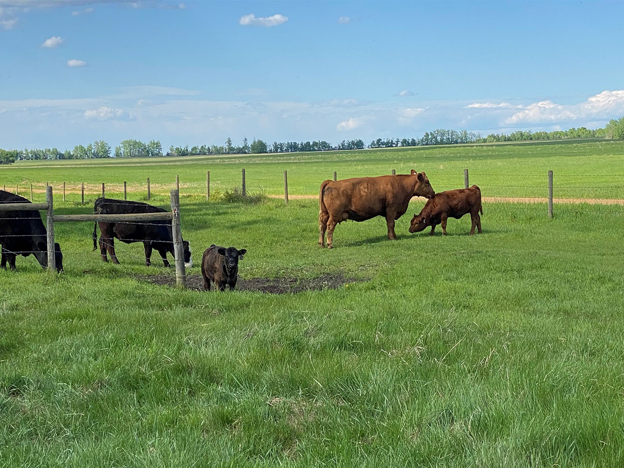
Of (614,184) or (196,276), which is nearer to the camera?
(196,276)

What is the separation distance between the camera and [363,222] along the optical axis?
22.8 m

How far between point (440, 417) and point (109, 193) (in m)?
48.0

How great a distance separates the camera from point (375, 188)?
19269 millimetres

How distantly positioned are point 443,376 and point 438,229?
17.2 meters

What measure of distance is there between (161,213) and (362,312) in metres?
5.54

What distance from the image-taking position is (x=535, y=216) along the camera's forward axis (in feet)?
71.3

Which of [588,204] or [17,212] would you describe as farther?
[588,204]

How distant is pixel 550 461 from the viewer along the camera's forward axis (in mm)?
3384

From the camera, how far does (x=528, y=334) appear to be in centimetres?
672

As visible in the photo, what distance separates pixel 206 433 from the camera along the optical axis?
3.92 m

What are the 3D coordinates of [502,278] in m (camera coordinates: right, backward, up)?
(3.26, -11.28, -0.75)

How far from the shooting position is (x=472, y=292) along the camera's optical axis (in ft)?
32.6

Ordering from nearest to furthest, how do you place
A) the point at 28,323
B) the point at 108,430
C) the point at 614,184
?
the point at 108,430, the point at 28,323, the point at 614,184

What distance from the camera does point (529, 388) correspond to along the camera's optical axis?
4387mm

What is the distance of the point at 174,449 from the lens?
3.58 m

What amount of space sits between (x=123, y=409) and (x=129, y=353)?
1179 millimetres

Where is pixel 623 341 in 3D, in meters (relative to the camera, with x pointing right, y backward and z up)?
(3.09, -6.56, -1.07)

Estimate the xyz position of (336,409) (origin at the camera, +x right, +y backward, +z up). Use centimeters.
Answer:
(16, -420, -112)

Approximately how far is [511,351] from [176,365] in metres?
2.85

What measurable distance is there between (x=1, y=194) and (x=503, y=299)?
1058 cm

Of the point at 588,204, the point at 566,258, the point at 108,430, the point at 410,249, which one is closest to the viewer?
the point at 108,430

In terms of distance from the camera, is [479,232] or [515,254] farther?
[479,232]
